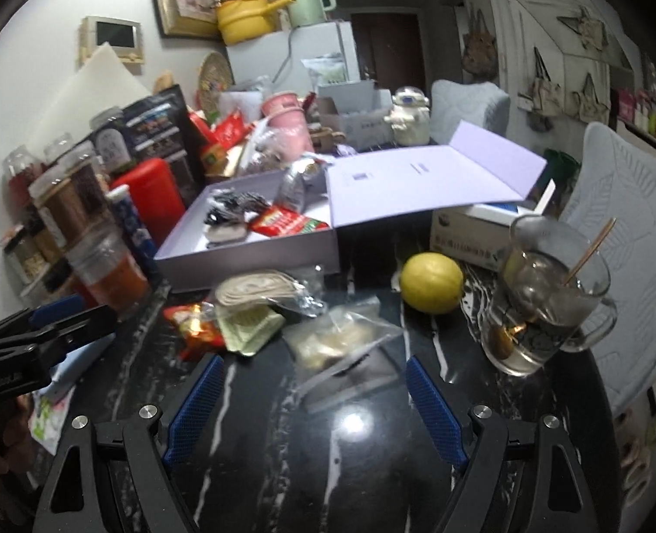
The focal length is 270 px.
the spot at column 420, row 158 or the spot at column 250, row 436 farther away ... The spot at column 420, row 158.
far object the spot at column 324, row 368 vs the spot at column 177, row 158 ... The spot at column 177, row 158.
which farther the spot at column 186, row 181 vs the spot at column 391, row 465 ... The spot at column 186, row 181.
